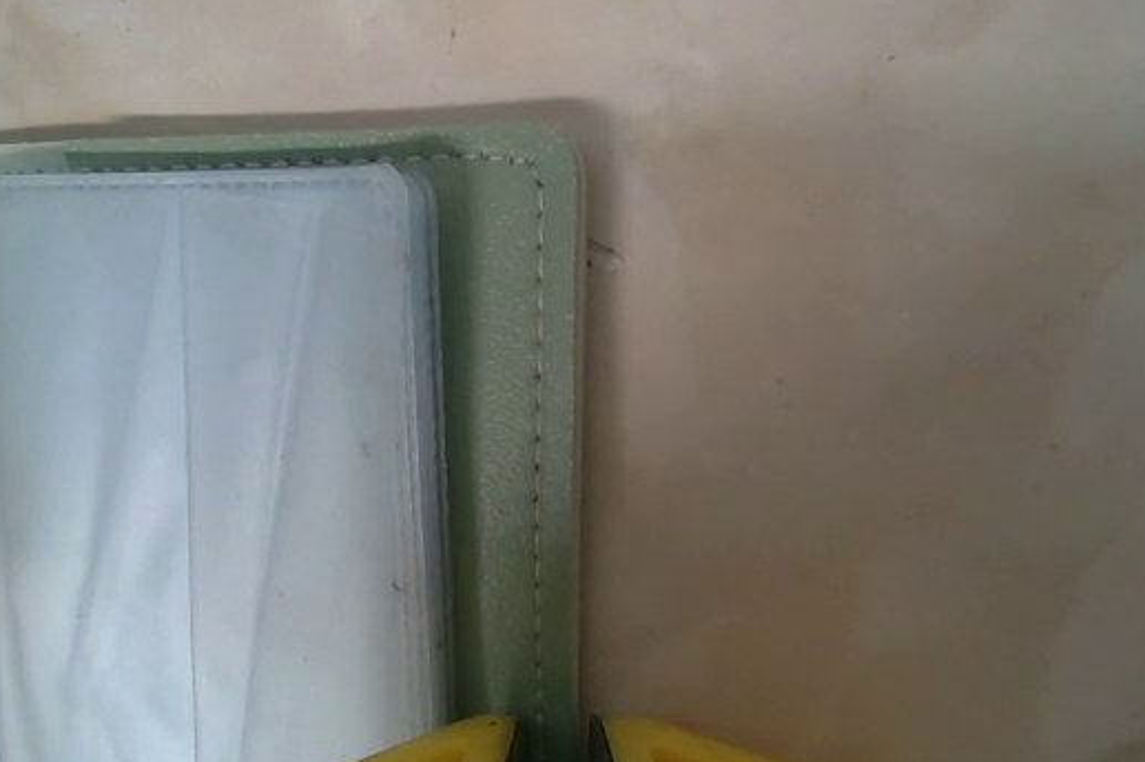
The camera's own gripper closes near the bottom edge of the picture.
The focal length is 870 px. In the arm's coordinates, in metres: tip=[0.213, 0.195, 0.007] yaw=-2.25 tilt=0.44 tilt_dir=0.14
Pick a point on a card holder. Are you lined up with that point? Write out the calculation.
Card holder: pixel (525, 439)
Where the gripper would land: (564, 755)
Error right in the image ~ -0.002 m
Error up in the image ~ 0.034 m
Image right, in the arm's axes = (cos(yaw), sin(yaw)) = (cos(-2.25), sin(-2.25)) = (-0.628, -0.778)
Image up, in the arm's axes = (-sin(yaw), cos(yaw)) = (0.778, -0.628)
Move = error right * image right + error up * image up = -0.002 * (-0.628, -0.778) + 0.034 * (0.778, -0.628) = (0.028, -0.020) m
New position = tip + move = (0.213, 0.195) + (0.028, -0.020) = (0.241, 0.175) m
Length of the move = sqrt(0.028**2 + (-0.020)**2) = 0.034 m
Lined up (within 0.02 m)? 0.034 >= 0.02, so no
